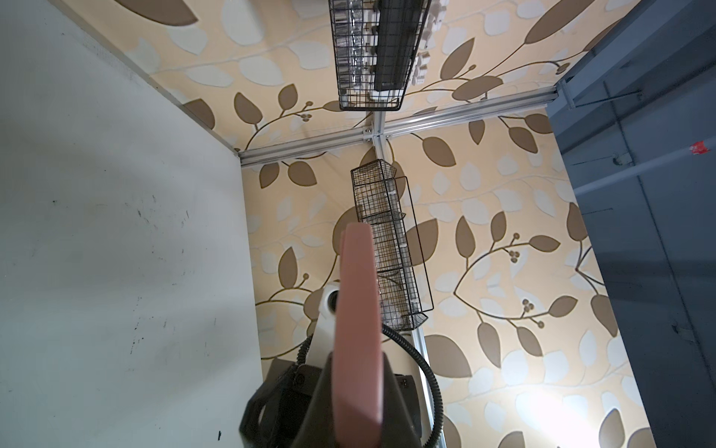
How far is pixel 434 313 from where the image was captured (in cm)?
68.1

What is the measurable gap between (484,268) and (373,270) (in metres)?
0.716

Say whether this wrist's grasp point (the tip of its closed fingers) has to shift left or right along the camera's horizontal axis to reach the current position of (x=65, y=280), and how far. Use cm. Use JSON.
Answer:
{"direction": "left", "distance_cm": 30.0}

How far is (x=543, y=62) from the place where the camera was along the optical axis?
24.60 inches

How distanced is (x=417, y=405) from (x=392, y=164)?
1.994 ft

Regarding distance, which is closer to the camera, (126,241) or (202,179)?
(126,241)

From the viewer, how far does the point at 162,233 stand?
0.387 m

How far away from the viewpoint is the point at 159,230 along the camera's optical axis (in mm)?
383

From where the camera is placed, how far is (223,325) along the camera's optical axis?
498mm

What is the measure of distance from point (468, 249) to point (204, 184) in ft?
2.215

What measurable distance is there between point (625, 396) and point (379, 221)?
2.452 ft

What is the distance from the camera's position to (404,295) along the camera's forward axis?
0.658 meters

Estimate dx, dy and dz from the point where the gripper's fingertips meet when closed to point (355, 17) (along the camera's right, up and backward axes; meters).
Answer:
(-0.001, 0.237, -0.145)

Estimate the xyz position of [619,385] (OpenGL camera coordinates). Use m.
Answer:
(0.670, -0.385, -0.635)

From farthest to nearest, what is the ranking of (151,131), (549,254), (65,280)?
(549,254) > (151,131) > (65,280)

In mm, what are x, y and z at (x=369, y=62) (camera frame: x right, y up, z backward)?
(14, 177, -292)

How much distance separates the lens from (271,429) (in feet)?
0.607

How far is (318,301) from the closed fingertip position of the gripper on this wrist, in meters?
0.641

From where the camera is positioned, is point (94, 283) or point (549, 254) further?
point (549, 254)

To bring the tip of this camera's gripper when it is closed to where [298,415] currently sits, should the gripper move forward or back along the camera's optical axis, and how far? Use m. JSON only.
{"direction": "forward", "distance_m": 0.113}

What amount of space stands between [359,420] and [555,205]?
2.877 ft

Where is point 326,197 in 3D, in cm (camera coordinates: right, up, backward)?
(-9.2, 7.6, -75.5)

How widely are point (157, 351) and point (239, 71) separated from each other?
1.505 ft

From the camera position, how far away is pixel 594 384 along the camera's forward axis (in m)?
0.638

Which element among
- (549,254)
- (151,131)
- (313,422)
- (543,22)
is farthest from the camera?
(549,254)

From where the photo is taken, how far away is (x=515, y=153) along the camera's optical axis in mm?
747

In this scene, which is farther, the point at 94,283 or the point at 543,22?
the point at 543,22
